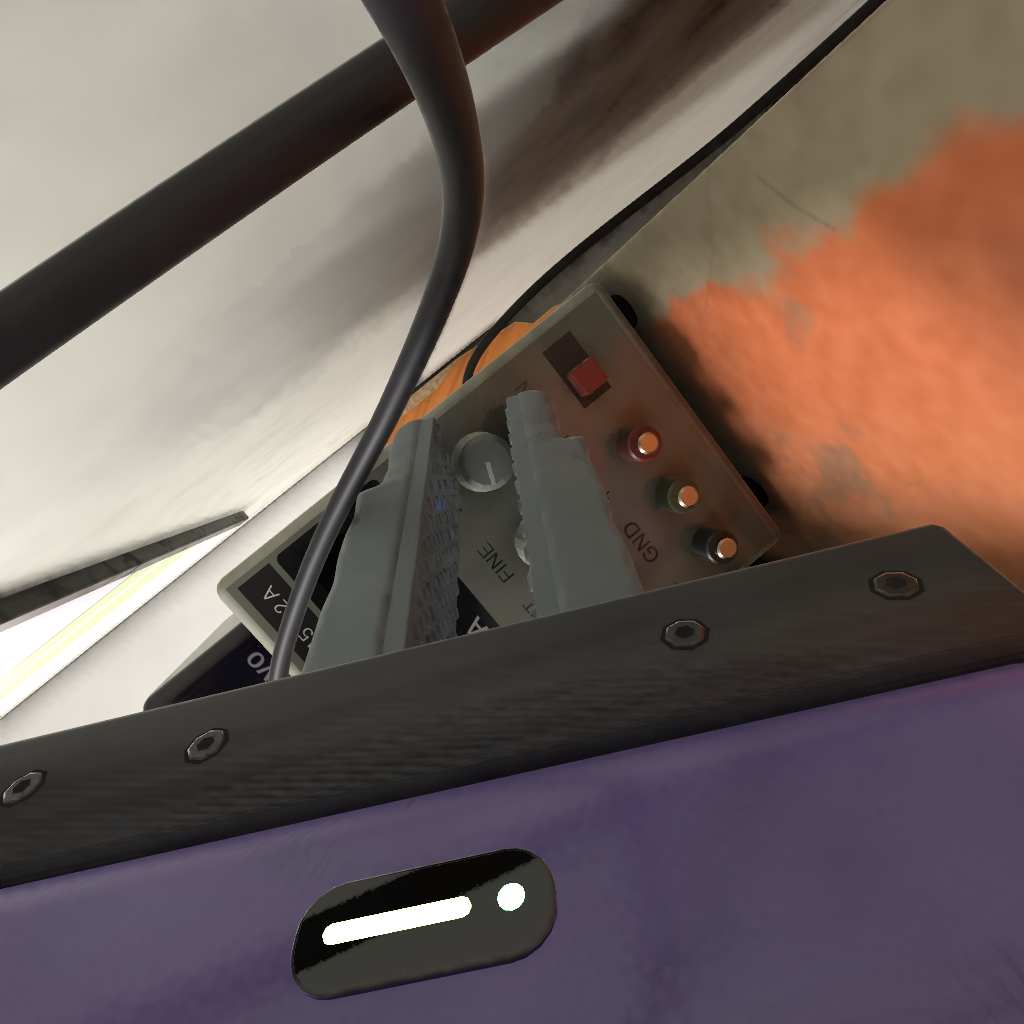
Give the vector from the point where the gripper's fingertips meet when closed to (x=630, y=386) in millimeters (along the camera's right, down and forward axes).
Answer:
(42, -19, 17)

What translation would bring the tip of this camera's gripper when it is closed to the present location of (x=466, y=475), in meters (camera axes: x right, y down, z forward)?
(-0.004, 0.008, -0.003)

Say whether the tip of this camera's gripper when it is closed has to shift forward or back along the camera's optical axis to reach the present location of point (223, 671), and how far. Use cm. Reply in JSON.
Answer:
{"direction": "forward", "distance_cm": 3.1}

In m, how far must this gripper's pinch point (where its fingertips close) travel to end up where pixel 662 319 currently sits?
0.065

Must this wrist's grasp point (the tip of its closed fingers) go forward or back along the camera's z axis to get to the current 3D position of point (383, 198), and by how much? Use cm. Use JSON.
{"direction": "forward", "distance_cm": 3.0}

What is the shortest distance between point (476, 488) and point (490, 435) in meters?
0.014

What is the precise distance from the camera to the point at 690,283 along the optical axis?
17.2 cm

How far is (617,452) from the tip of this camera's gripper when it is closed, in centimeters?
4.3

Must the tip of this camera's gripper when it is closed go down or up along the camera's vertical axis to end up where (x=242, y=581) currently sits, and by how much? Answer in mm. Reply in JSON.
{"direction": "down", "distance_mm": 36}

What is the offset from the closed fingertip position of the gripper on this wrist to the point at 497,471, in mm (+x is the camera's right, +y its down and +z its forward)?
(4, 7, -3)

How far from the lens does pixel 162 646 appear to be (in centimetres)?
104.0

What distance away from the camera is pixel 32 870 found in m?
0.064

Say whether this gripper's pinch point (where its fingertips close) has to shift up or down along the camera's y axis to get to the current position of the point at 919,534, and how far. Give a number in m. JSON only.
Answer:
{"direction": "down", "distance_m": 0.020}

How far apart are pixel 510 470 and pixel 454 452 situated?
0.060 ft

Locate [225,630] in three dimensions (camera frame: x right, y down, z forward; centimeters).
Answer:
(-9.8, 4.1, 23.7)

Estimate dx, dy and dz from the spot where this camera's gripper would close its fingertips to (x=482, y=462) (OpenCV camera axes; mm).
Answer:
(0, 4, -3)

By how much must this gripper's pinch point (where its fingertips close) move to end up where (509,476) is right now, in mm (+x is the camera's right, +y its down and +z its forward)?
(7, 8, -1)

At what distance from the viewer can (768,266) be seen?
5.58 inches

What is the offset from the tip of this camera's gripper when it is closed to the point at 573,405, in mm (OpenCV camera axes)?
(26, -13, 15)

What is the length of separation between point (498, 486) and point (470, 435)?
0.68 inches
